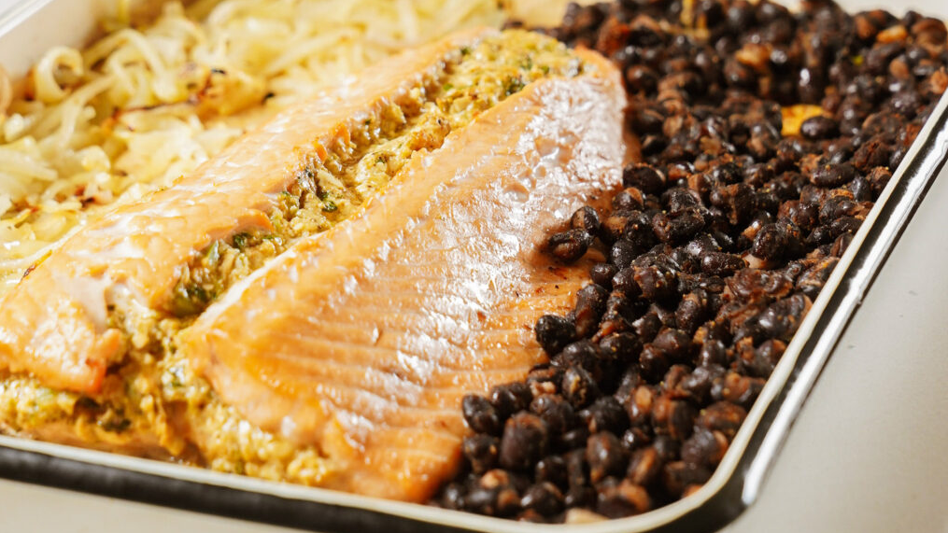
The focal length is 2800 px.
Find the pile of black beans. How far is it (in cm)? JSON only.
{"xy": [697, 244], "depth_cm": 76.1}
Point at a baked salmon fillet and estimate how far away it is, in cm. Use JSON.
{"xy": [314, 275], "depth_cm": 72.8}
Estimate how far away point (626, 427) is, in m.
0.696
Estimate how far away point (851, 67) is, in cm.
87.0
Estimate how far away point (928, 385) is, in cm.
74.6
